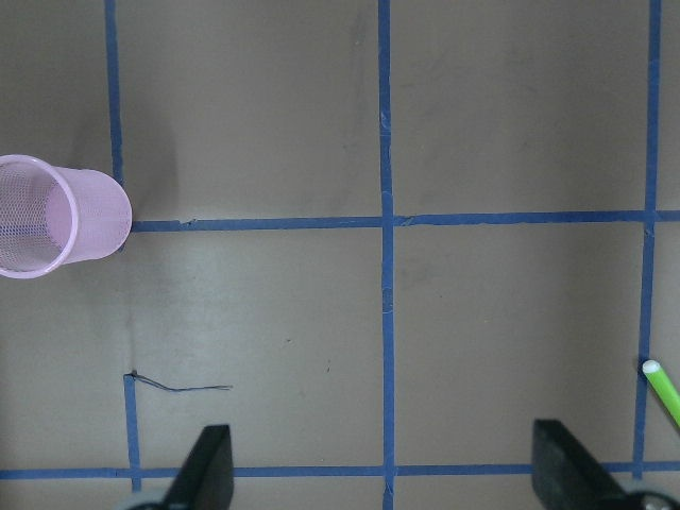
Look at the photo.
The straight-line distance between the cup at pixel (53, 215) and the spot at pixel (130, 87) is 14 centimetres.
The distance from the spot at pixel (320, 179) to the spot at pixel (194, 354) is 20 centimetres.
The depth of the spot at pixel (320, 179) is 45 centimetres.
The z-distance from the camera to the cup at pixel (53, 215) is 45 centimetres.
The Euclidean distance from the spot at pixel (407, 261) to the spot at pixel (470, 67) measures 18 centimetres.
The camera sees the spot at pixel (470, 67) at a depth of 44 centimetres.
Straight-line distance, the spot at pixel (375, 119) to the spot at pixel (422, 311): 18 centimetres.
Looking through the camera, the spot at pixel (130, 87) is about 44 centimetres away.
